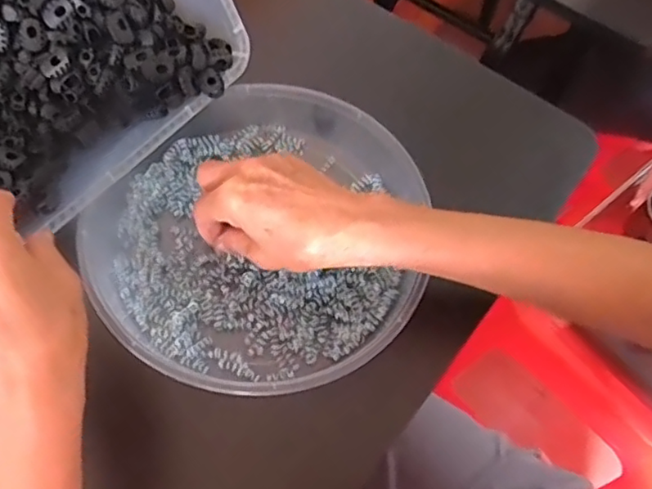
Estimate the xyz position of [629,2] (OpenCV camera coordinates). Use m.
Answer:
(0.285, -0.227, 0.566)

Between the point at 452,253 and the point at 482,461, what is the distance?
0.878ft

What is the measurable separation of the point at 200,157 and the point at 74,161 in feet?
0.297

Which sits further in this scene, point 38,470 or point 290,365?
point 290,365

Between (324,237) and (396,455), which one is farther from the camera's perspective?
(396,455)

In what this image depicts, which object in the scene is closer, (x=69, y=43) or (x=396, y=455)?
(x=69, y=43)

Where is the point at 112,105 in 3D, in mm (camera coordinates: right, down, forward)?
(-153, -99, 429)

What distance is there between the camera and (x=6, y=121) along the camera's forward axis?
1.340 ft

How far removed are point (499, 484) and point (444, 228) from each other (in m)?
0.285

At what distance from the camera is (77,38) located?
417 mm

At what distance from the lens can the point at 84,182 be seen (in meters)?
0.406

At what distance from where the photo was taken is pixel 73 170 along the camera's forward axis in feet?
1.375

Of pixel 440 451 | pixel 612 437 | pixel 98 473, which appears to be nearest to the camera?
pixel 98 473

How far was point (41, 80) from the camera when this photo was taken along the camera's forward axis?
0.418 metres

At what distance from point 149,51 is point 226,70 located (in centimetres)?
5.9

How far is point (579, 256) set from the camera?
35.8 centimetres

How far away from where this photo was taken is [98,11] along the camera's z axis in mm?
420

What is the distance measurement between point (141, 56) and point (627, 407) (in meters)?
0.639

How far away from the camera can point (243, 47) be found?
46.0 centimetres

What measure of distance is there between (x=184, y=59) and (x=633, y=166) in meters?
0.974

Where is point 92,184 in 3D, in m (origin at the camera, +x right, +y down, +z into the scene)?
(-0.158, -0.041, 0.408)

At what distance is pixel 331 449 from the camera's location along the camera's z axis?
1.694 feet

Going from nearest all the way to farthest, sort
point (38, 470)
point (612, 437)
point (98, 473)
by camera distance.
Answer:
point (38, 470) → point (98, 473) → point (612, 437)
